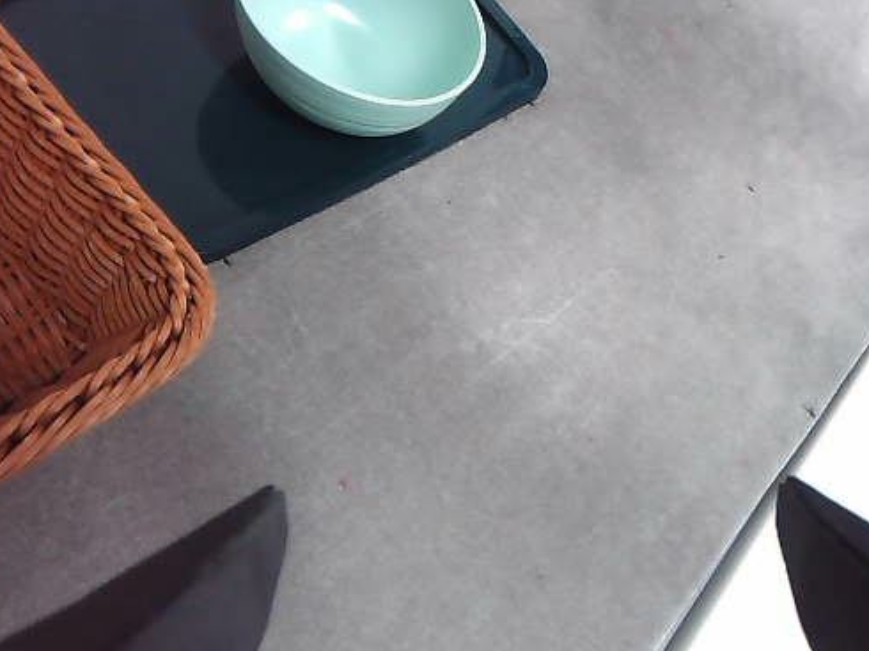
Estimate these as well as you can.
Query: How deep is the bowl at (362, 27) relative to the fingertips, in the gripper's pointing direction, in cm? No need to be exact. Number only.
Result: 37
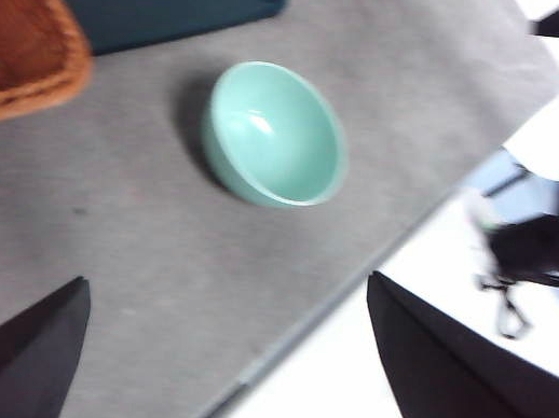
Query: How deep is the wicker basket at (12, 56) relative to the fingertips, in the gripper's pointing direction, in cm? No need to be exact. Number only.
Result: 22
